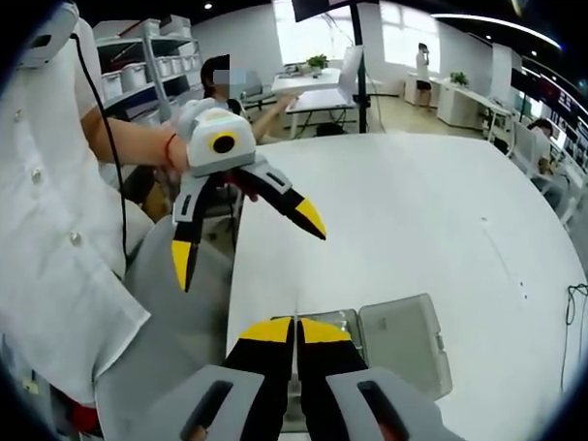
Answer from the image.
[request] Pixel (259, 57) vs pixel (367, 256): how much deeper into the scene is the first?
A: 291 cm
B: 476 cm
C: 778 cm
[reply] A
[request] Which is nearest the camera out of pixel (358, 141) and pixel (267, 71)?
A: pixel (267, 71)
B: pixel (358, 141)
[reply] B
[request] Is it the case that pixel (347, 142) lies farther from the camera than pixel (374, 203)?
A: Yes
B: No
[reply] A
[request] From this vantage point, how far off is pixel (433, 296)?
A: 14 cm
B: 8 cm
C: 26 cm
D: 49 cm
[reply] C
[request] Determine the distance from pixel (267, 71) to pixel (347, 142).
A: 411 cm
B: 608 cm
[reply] A
